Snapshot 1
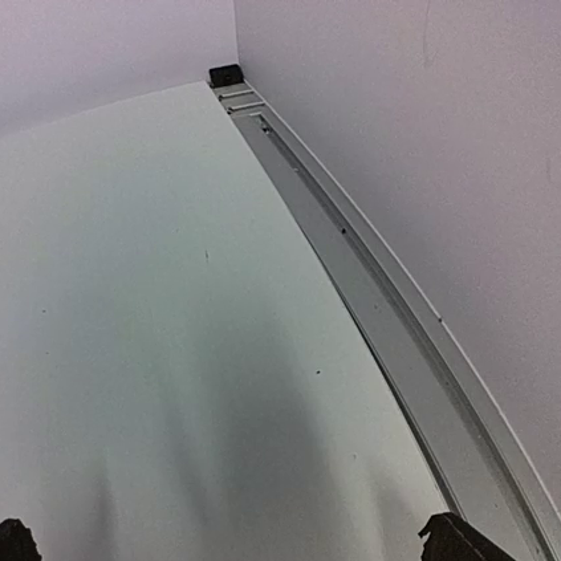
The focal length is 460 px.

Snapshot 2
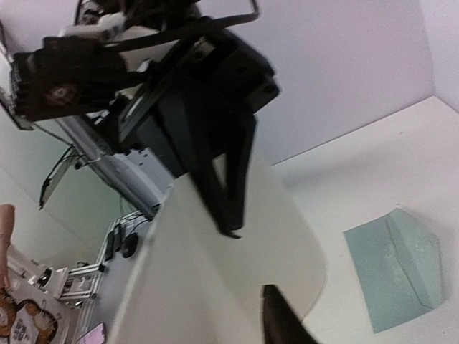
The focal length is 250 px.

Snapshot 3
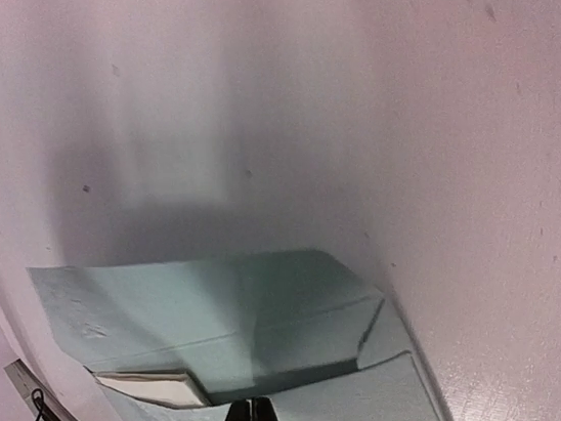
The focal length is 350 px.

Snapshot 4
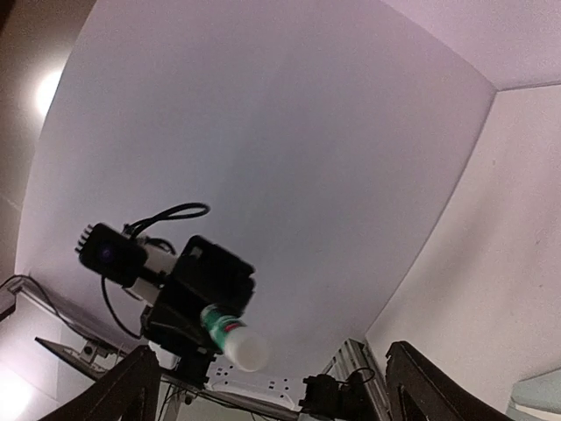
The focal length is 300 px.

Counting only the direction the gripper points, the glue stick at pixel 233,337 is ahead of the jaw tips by 4.7cm.
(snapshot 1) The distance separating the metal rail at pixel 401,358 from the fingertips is 12.8cm.
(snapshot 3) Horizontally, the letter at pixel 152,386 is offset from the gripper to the left.
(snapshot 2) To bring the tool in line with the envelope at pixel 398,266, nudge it right.
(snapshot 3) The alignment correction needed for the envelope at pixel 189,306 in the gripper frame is 1.9cm to the left and 2.0cm up.
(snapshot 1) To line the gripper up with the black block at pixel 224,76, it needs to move 0.2cm to the left.
